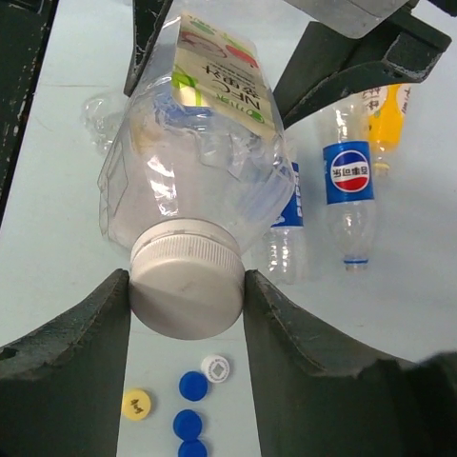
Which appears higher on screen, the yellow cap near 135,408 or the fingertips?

The fingertips are higher in the frame.

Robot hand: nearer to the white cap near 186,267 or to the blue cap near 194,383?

It's the white cap.

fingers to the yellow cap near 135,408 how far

approx 31.7 cm

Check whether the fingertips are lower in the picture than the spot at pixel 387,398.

No.

